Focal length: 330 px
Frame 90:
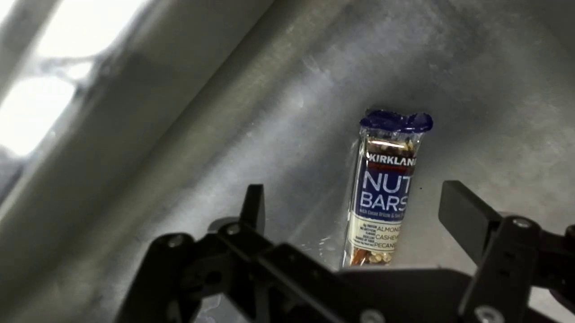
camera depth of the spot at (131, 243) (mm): 247
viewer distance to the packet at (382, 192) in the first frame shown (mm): 209
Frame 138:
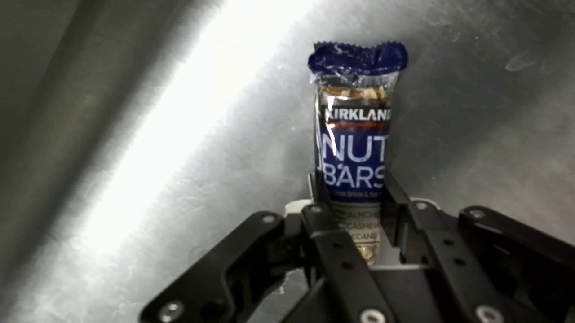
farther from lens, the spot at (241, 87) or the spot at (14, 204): spot at (14, 204)
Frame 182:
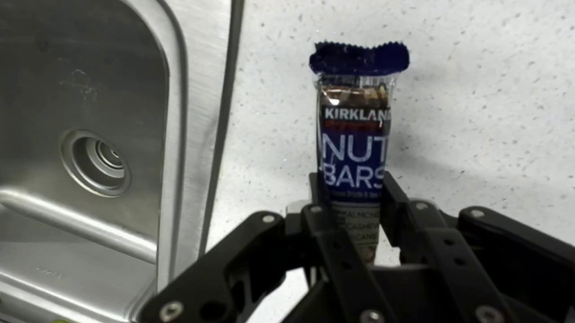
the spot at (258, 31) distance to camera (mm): 202
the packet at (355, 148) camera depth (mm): 150
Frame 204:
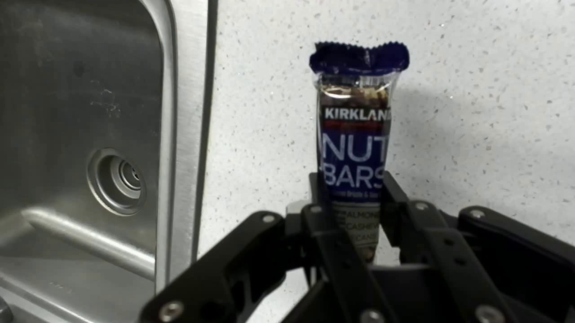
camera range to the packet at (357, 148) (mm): 151
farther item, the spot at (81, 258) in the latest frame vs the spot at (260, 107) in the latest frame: spot at (81, 258) in the latest frame
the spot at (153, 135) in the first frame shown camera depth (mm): 212
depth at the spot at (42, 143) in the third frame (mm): 477
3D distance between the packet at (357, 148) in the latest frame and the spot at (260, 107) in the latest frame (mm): 119
